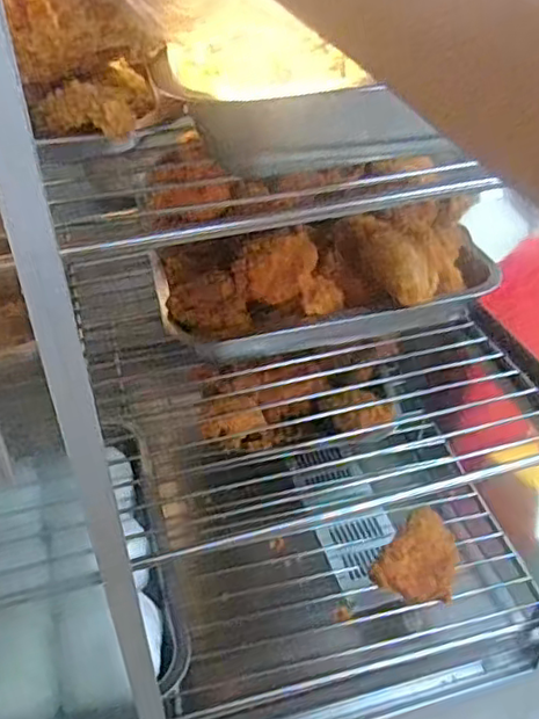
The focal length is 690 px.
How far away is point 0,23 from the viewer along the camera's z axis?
221mm

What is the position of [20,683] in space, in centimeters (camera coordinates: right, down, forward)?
(-19.0, 24.8, 51.9)

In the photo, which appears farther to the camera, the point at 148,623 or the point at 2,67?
the point at 148,623

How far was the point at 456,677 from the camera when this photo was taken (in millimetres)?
593

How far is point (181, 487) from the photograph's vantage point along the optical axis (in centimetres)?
67.1

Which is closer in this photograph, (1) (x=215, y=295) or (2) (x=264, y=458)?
(1) (x=215, y=295)

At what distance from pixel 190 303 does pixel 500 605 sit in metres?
0.412

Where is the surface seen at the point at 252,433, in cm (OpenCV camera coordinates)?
(-1.7, 7.3, 68.1)

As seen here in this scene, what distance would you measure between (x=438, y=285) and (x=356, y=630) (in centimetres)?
32.4

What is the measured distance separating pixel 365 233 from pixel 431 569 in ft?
0.946

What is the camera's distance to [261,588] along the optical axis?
0.662 metres

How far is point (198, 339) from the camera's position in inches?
22.19

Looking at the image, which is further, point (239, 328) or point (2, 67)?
point (239, 328)

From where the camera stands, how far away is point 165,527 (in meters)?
0.654

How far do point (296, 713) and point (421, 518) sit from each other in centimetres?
19.9

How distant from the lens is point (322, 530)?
0.711 metres

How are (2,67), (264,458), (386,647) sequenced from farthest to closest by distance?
(264,458) > (386,647) > (2,67)

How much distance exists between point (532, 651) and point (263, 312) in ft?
1.214

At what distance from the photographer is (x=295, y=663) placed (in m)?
0.620

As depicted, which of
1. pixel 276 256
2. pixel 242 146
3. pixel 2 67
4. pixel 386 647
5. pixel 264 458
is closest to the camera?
pixel 2 67

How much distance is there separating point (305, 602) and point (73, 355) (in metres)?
0.443

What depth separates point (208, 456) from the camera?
67.7cm

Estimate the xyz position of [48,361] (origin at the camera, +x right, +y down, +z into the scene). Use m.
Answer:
(-0.093, 0.001, 0.292)
